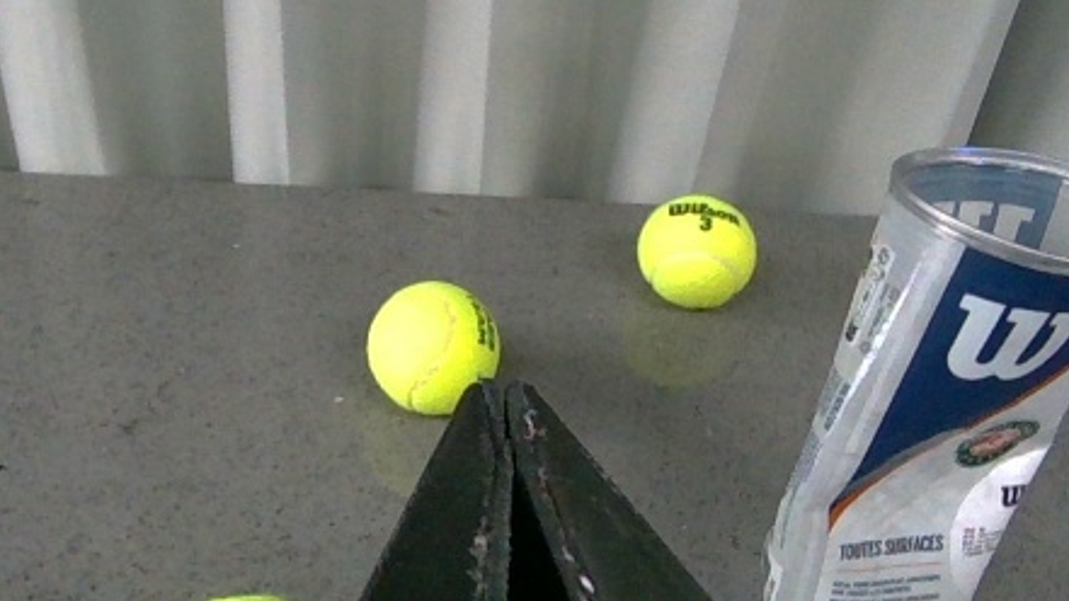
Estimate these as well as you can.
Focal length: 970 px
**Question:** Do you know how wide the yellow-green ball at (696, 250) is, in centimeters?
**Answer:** My estimate is 6.7 centimeters.

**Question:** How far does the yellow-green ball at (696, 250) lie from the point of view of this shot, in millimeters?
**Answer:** Somewhere near 566 millimeters.

